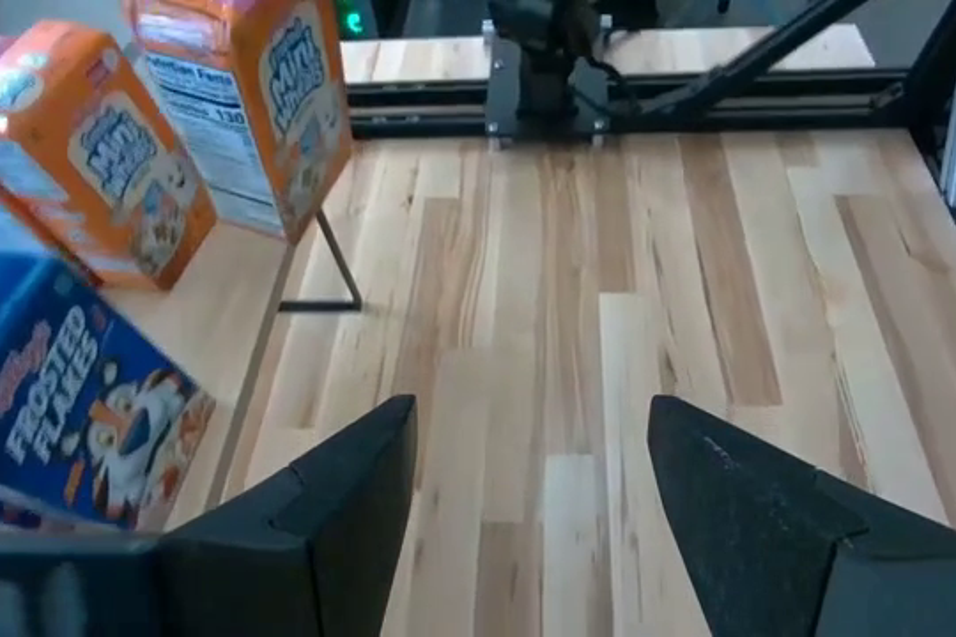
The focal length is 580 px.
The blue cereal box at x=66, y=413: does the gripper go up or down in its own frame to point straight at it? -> down
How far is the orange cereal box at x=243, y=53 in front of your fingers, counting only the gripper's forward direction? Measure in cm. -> 13.0
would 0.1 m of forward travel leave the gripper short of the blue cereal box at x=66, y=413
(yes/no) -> no
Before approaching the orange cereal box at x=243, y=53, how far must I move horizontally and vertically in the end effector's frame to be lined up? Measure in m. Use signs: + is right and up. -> [-0.100, 0.077]
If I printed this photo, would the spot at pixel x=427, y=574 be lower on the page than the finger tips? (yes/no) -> yes
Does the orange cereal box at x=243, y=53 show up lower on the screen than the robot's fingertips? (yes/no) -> no
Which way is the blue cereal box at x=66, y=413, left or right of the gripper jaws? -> left
